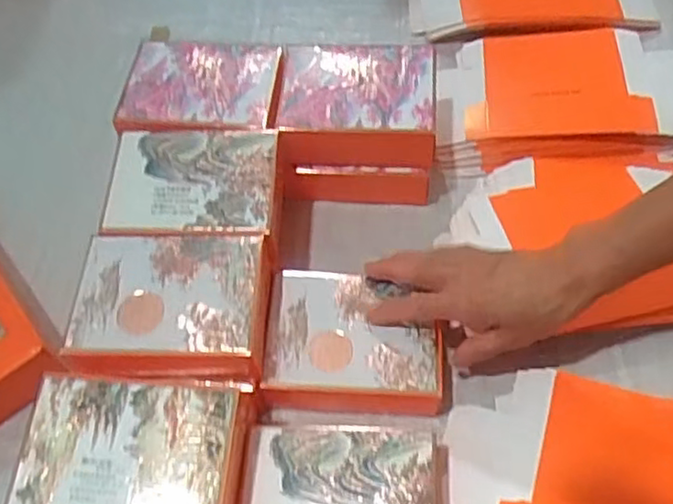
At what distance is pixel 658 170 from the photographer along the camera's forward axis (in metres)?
0.606

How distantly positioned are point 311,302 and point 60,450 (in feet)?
0.654

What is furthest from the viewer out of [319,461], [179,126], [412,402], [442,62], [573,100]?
[442,62]

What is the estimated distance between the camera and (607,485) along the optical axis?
0.462 metres

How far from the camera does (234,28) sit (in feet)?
2.536

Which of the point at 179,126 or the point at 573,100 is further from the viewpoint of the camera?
the point at 573,100

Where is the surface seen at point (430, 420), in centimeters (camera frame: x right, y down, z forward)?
(7.2, 12.8, 51.2)

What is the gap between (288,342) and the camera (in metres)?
0.497

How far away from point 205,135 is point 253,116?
0.042 meters

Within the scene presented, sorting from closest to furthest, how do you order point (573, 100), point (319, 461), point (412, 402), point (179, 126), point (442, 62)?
1. point (319, 461)
2. point (412, 402)
3. point (179, 126)
4. point (573, 100)
5. point (442, 62)

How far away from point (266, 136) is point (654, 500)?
0.386m

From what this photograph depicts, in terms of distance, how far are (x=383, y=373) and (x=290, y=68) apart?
27.2 cm

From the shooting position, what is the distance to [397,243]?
2.013 ft

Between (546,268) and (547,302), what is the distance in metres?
0.023

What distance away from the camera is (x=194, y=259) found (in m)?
0.487

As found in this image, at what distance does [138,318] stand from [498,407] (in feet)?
0.888

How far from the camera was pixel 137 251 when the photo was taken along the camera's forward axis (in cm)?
49.0

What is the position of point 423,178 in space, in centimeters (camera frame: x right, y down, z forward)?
(7.5, -6.4, 58.4)

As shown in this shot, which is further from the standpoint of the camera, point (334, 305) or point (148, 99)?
point (148, 99)

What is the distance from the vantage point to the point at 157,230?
1.643ft

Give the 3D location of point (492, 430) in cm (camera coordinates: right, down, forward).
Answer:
(11.5, 13.1, 49.4)

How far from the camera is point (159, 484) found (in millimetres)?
405

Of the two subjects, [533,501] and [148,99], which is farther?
[148,99]
